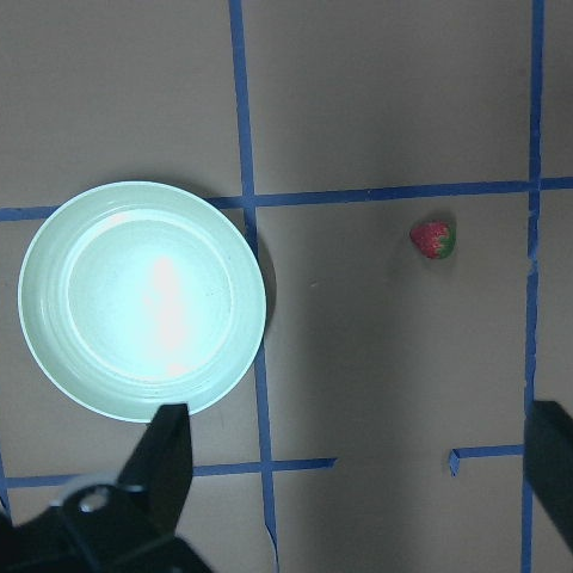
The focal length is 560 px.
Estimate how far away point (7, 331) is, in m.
0.47
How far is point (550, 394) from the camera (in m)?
0.50
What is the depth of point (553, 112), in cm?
45.3
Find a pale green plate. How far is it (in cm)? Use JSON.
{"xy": [141, 289], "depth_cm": 46.3}
